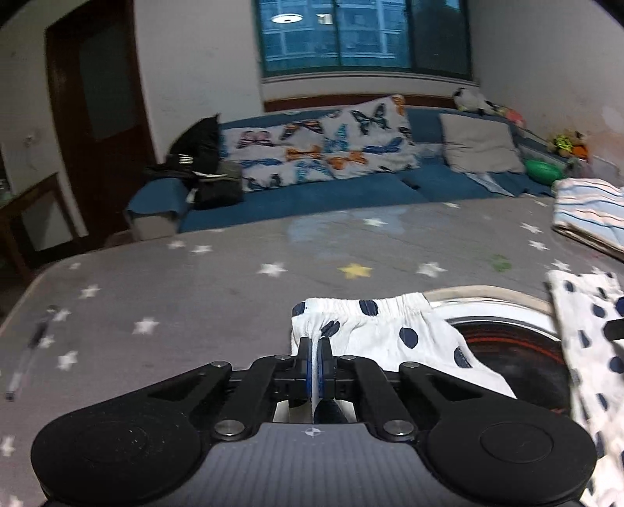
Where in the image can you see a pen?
(27, 359)

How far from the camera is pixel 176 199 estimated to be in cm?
113.2

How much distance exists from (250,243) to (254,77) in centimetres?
175.5

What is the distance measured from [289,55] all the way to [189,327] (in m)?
2.688

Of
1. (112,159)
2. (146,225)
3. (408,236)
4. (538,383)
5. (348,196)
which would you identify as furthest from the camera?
(112,159)

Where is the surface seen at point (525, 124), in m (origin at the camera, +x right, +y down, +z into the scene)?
(1.791, -1.276, 1.729)

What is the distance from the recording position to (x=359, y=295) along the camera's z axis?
9.64 inches

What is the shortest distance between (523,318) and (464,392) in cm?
18.5

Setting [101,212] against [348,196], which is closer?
[348,196]

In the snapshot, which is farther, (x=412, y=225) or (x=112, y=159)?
(x=112, y=159)

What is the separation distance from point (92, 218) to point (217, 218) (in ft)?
5.389

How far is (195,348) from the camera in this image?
20.8 cm

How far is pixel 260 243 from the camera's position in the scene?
1.090 ft

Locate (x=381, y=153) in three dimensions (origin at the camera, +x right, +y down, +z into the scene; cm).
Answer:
(40.1, -72.2, 159.9)

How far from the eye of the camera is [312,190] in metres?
1.405

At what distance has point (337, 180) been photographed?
1.510 meters

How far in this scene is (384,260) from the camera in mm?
285

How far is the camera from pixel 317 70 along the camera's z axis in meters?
2.130
